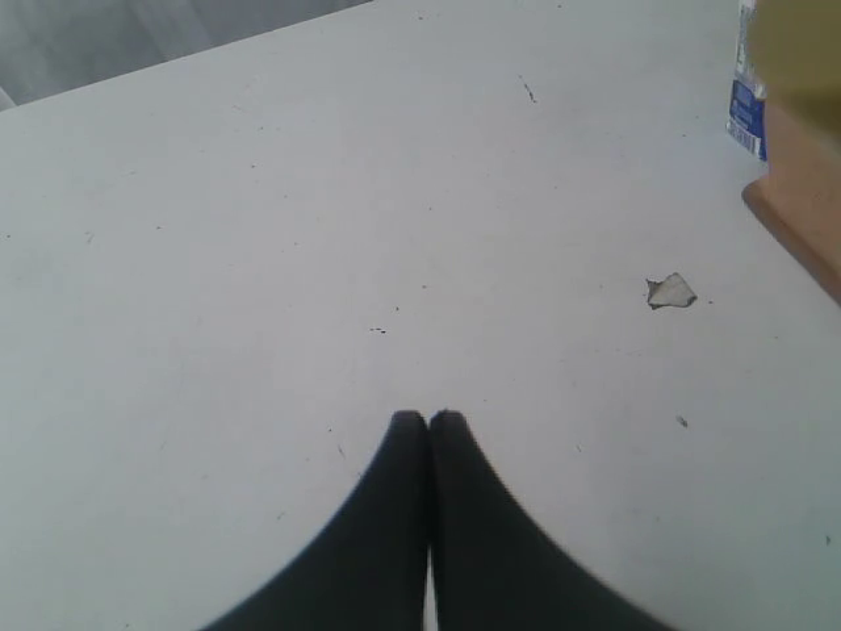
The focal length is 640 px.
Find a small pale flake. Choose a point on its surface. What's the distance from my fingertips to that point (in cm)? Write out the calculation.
Where the fingertips would meet: pixel (427, 459), depth: about 12.0 cm
Small pale flake: pixel (670, 291), depth: about 29.3 cm
Forward = object depth - fingertip depth = 29.3 - 12.0 = 17.3 cm
Right of the fingertips: about 11.2 cm
Down from the fingertips: about -3.0 cm
Total distance = sqrt(forward^2 + right^2 + down^2) = sqrt(17.3^2 + 11.2^2 + (-3.0)^2) = 20.8 cm
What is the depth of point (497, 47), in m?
0.506
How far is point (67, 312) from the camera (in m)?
0.383
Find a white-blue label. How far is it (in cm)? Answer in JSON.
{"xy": [748, 111], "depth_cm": 33.6}
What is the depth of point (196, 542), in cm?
25.5
